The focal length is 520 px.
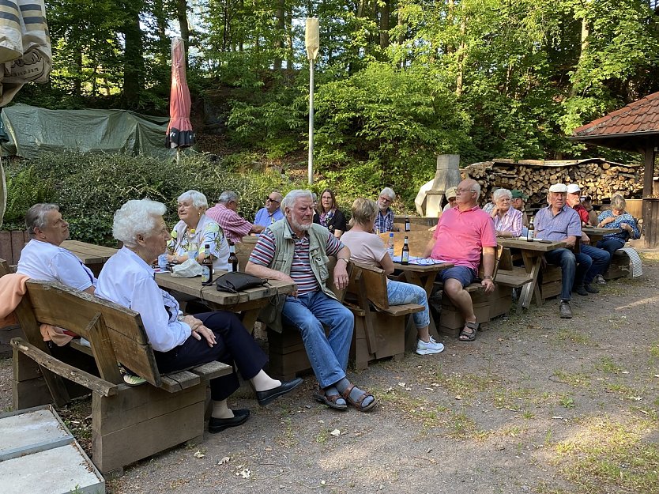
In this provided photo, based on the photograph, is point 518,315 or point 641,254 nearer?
point 518,315

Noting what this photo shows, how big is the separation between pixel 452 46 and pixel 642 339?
12.8m

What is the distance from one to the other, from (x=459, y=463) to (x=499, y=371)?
1.53 metres

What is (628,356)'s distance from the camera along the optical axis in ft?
14.5

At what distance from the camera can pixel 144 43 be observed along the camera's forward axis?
1644 cm

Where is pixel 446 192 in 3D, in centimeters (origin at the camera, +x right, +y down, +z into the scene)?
(249, -116, 1109)

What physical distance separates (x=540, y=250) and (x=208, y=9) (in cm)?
1661

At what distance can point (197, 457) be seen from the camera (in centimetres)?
272

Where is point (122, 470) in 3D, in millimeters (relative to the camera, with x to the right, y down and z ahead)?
(-1006, 1089, 2541)

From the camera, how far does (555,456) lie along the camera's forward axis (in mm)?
2764

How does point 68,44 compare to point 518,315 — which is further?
point 68,44

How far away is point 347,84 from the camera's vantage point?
14352mm

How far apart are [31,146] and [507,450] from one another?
1147 centimetres

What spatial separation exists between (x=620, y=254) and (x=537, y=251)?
8.90 feet

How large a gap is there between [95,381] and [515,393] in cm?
269

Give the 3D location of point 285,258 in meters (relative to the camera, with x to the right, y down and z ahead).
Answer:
(-0.31, 0.08, 3.68)

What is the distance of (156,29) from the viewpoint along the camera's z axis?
16.8m

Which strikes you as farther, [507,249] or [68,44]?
[68,44]

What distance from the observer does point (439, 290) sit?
18.5ft

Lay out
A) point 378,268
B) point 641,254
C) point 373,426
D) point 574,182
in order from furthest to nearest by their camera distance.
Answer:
point 574,182, point 641,254, point 378,268, point 373,426

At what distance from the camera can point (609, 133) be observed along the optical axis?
1120 centimetres

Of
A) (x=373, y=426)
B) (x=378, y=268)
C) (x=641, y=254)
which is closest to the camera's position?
(x=373, y=426)

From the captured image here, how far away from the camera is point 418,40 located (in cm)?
1575
